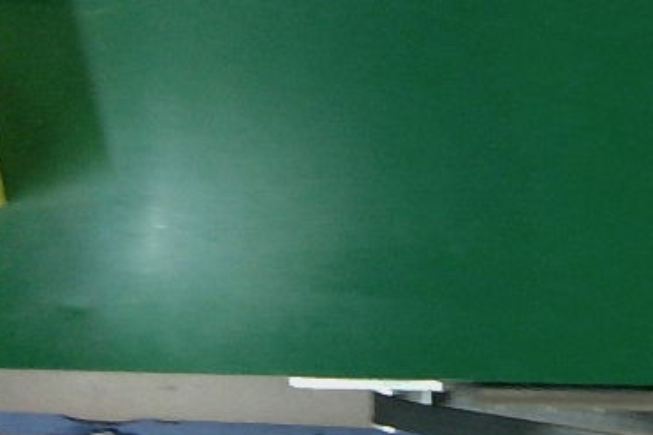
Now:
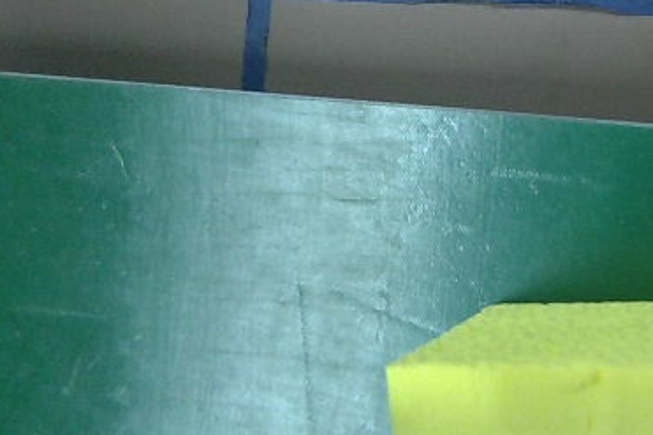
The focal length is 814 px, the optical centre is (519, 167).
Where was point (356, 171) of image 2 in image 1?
out of view
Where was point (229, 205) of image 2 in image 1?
out of view
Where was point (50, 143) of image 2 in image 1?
out of view
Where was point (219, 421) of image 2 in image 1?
out of view
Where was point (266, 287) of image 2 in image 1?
out of view
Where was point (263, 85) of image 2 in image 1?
out of view
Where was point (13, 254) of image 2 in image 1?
out of view
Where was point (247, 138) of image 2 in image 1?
out of view
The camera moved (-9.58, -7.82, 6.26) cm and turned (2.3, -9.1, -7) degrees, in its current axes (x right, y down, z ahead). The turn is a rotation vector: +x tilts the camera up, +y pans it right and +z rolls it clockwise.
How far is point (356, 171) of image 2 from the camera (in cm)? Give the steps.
Same point in image 1: out of view, so can't triangulate
Depth ≈ 20.0 cm
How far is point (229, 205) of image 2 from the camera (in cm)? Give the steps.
Same point in image 1: out of view, so can't triangulate
Depth ≈ 21.0 cm
